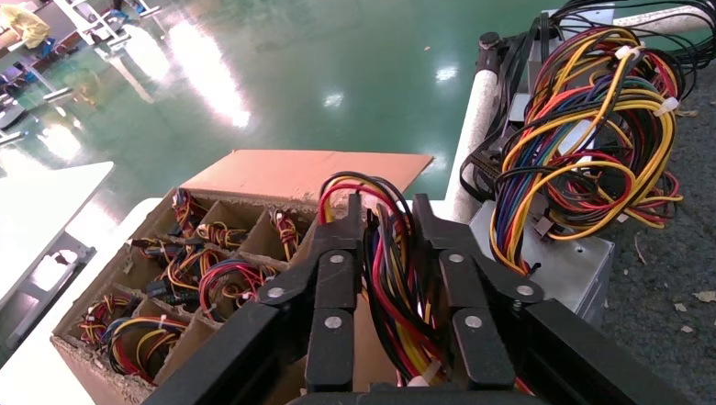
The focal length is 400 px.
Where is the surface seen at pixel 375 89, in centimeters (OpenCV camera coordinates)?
(10.9, -69.0, 245.3)

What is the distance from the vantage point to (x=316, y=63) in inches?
117.49

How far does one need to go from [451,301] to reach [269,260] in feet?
1.32

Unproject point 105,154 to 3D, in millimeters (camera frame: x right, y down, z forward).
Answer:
(-2132, -402, 3369)

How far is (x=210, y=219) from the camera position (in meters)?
0.57

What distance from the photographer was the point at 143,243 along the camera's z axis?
1.769 ft

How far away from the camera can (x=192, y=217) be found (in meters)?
0.58

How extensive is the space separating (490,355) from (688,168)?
43.9 centimetres

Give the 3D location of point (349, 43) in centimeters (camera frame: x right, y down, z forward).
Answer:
(-6.6, -119.7, 301.9)

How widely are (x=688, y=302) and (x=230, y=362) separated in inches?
15.12

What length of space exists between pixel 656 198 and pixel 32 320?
275.5 centimetres

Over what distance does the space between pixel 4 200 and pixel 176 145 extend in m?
1.38

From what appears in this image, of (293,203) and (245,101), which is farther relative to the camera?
(245,101)

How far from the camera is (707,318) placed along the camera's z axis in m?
0.31

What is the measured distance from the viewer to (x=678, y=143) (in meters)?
0.41

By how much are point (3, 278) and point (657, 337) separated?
1611 mm

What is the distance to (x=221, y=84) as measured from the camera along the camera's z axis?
3.41m

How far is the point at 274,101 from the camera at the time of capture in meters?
2.85

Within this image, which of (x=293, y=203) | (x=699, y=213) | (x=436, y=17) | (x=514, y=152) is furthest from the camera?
(x=436, y=17)

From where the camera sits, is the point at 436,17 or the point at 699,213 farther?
the point at 436,17

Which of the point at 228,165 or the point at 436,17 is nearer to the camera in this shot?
the point at 228,165

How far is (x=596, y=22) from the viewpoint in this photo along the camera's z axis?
1.086ft

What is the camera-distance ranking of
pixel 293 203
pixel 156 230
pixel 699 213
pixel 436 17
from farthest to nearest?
pixel 436 17 → pixel 156 230 → pixel 293 203 → pixel 699 213
